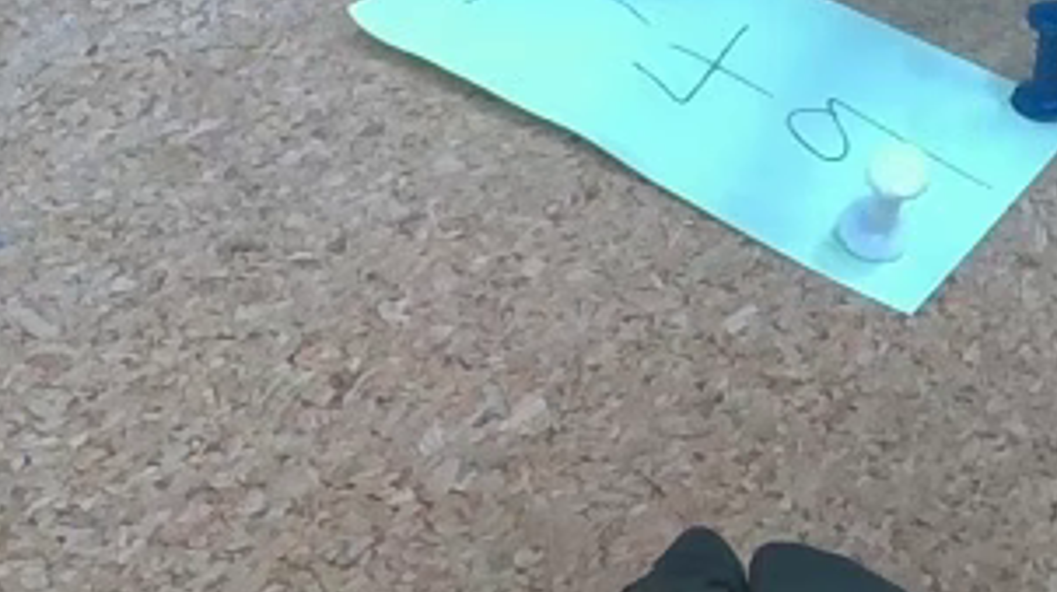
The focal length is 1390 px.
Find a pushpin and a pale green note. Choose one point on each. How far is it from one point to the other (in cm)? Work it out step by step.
Pushpin: at (897, 166), depth ~ 13.7 cm
Pale green note: at (743, 89), depth ~ 16.4 cm
Difference in the image plane ~ 2.0 cm
Depth difference = 16.4 - 13.7 = 2.7 cm
Straight-line distance = sqrt(difference in the image plane**2 + depth difference**2) = sqrt(2.0**2 + 2.7**2) = 3.4 cm
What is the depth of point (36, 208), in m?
0.137
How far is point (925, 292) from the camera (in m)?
0.141
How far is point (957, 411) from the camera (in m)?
0.129
